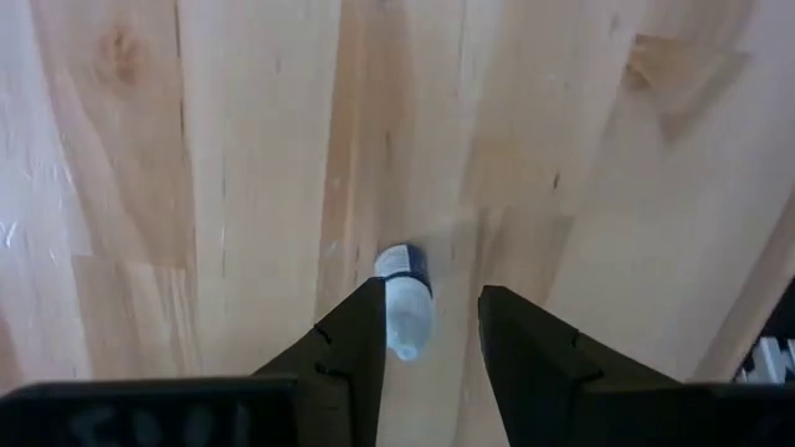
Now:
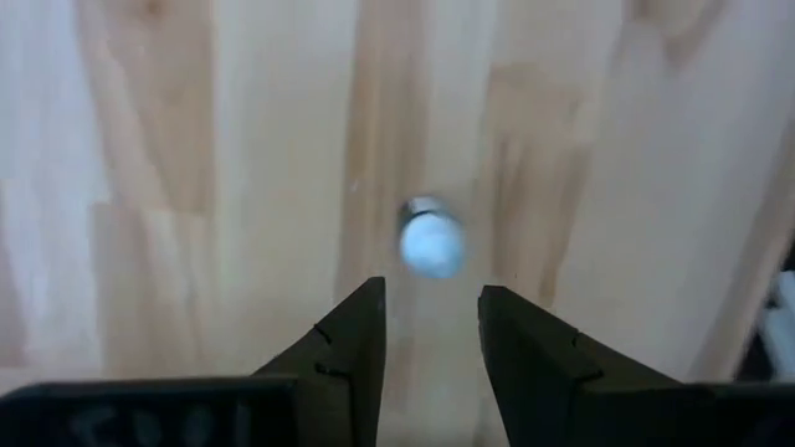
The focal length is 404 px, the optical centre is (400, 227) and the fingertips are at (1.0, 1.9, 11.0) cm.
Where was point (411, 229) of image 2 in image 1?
[390, 284]
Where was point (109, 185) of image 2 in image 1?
[90, 239]
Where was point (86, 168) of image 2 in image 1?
[66, 223]
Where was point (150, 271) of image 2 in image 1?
[135, 317]
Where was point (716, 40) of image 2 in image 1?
[716, 118]
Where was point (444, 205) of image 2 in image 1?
[423, 261]
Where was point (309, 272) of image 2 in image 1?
[290, 317]
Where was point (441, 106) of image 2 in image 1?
[421, 173]
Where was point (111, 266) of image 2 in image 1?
[96, 312]
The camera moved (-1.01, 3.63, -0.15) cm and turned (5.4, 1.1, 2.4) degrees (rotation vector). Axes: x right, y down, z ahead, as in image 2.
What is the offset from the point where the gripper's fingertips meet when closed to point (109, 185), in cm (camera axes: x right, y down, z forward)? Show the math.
Match in image 1: (90, 239)
Lens distortion: small
Corrected for the turn = (90, 239) rotated by (-5.4, -1.1, -2.4) degrees = (76, 291)
Disparity in y = 291 - 185 = 106 px
Pixels from centre = 291 - 227 = 64 px
Depth = (focal length * move down - pixels from centre * move ahead) / disparity = (404 * 3.63 - 64 * (-0.15)) / 106 = (1466.52 - (-9.6)) / 106 = 1476.12 / 106 = 13.9 cm
Right of the camera = (x - centre x) * depth / focal length = (109 - 400) * 13.9 / 404 = -10.0 cm
Down from the camera = (y - centre y) * depth / focal length = (185 - 227) * 13.9 / 404 = -1.4 cm
From the fingertips = (right, down, depth) - fingertips = (-10.0, -1.4, 13.9) - (1.0, 1.9, 11.0) = (-11.0, -3.3, 2.9) cm
If I closed now, would that point be between the fingertips? no
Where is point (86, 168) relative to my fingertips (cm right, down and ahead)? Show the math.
Match in image 1: (66, 223)
Lens distortion: small
Corrected for the turn = (66, 223) rotated by (-5.4, -1.1, -2.4) degrees = (52, 276)
Disparity in y = 276 - 168 = 108 px
Pixels from centre = 276 - 227 = 49 px
Depth = (focal length * move down - pixels from centre * move ahead) / disparity = (404 * 3.63 - 49 * (-0.15)) / 108 = (1466.52 - (-7.35)) / 108 = 1473.87 / 108 = 13.6 cm
Right of the camera ≈ -10.7 cm
Down from the camera ≈ -2.0 cm
From the fingertips = (right, down, depth) - fingertips = (-10.7, -2.0, 13.6) - (1.0, 1.9, 11.0) = (-11.7, -3.9, 2.6) cm
If I closed now, would that point be between the fingertips? no
